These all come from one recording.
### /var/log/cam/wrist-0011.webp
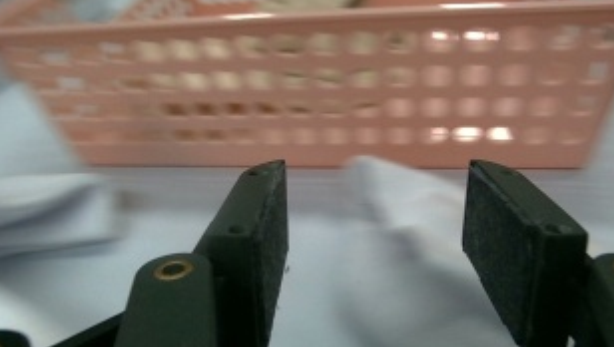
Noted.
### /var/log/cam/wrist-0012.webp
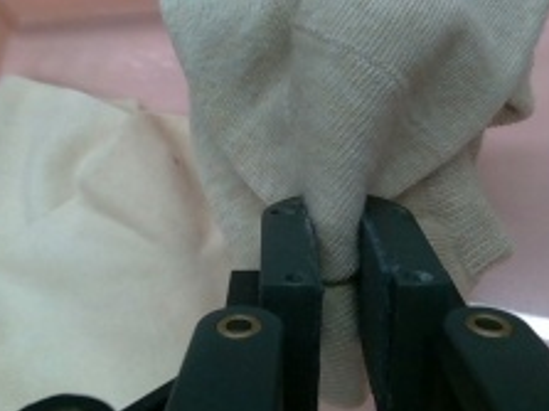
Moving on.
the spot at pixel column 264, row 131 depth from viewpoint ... 10 cm.
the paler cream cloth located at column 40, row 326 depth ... 15 cm.
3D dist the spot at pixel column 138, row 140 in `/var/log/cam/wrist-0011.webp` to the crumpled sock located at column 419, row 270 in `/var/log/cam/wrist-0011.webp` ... 15 cm.
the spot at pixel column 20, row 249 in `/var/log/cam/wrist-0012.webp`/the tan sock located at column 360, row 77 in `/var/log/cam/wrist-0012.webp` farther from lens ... The spot at pixel column 20, row 249 in `/var/log/cam/wrist-0012.webp`.
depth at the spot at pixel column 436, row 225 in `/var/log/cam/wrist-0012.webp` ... 10 cm.
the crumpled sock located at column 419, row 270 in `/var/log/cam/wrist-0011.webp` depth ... 17 cm.
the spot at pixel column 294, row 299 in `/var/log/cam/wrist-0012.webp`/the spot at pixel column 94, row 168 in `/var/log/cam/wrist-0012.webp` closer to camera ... The spot at pixel column 294, row 299 in `/var/log/cam/wrist-0012.webp`.
